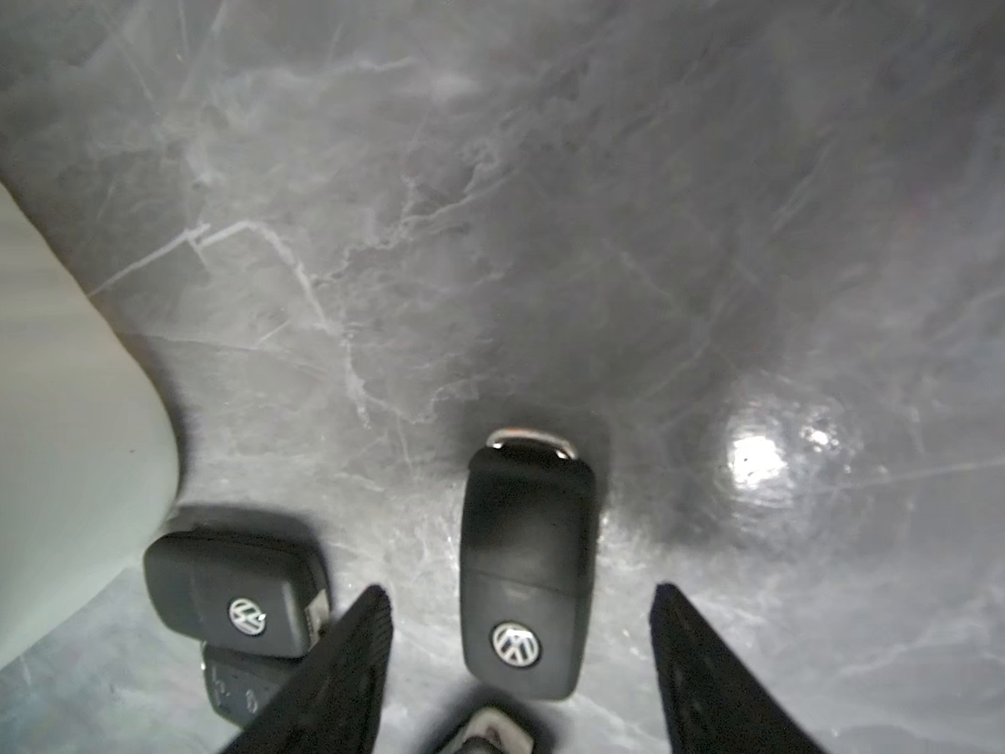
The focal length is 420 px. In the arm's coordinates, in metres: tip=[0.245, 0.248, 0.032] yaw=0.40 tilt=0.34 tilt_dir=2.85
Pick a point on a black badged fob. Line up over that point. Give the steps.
Black badged fob: at (529, 524)
Going straight down, the gripper lands at: (514, 583)
Gap right in the picture ≈ 0.003 m
Gap up in the picture ≈ 0.015 m
Picture right, in the arm's axes = (cos(yaw), sin(yaw)) = (cos(0.40), sin(0.40)) = (0.921, 0.389)
Picture up, in the arm's axes = (-sin(yaw), cos(yaw)) = (-0.389, 0.921)
Move = gap right · picture right + gap up · picture up = 0.003 · (0.921, 0.389) + 0.015 · (-0.389, 0.921) = (-0.003, 0.015) m
Target = tip + move = (0.245, 0.248) + (-0.003, 0.015) = (0.242, 0.263) m
Distance to move = √((-0.003)² + 0.015²) = 0.015 m
Lined up before moving (within 0.02 m)? 0.015 < 0.02, so yes
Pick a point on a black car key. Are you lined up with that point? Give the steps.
Black car key: at (240, 592)
Going straight down, the gripper lands at: (514, 583)
Gap right in the picture ≈ -0.086 m
Gap up in the picture ≈ -0.022 m
Picture right, in the arm's axes = (cos(yaw), sin(yaw)) = (cos(0.40), sin(0.40)) = (0.921, 0.389)
Picture up, in the arm's axes = (-sin(yaw), cos(yaw)) = (-0.389, 0.921)
Move = gap right · picture right + gap up · picture up = -0.086 · (0.921, 0.389) + (-0.022) · (-0.389, 0.921) = (-0.071, -0.054) m
Target = tip + move = (0.245, 0.248) + (-0.071, -0.054) = (0.174, 0.194) m
Distance to move = √((-0.071)² + (-0.054)²) = 0.089 m
Lined up (within 0.02 m)? 0.089 ≥ 0.02, so no
